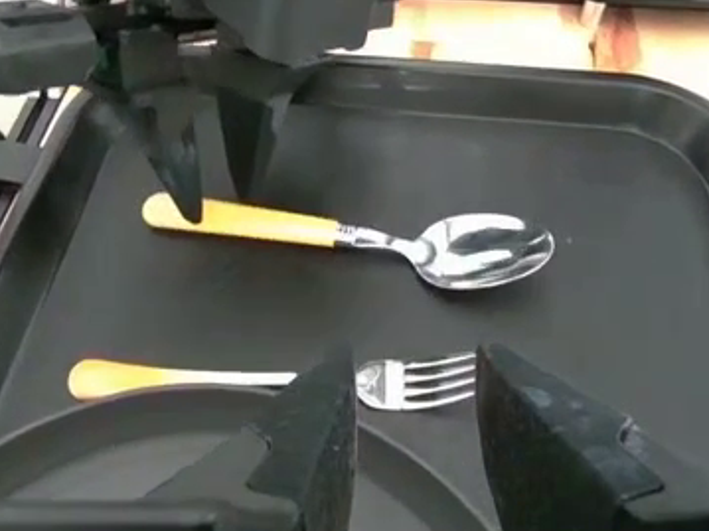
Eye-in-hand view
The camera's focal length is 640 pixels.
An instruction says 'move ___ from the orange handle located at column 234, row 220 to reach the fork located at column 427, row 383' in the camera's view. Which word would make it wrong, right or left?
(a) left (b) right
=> (a)
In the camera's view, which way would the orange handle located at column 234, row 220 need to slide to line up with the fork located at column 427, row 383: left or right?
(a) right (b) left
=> (a)
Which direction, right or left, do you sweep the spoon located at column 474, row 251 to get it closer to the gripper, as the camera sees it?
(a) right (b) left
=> (b)
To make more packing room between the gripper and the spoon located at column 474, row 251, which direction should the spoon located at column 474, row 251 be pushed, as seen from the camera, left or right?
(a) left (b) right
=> (b)
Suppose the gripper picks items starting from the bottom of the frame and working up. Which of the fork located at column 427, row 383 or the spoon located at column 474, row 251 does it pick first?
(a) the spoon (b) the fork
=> (b)
